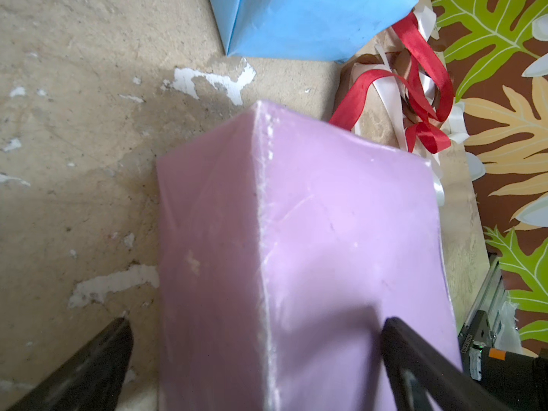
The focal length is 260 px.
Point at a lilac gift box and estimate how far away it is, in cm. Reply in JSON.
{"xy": [301, 247], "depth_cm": 7.3}
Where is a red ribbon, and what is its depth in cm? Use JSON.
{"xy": [410, 30], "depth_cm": 27.5}
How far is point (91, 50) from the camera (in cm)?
11.7
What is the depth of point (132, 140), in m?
0.123
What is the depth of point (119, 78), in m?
0.123
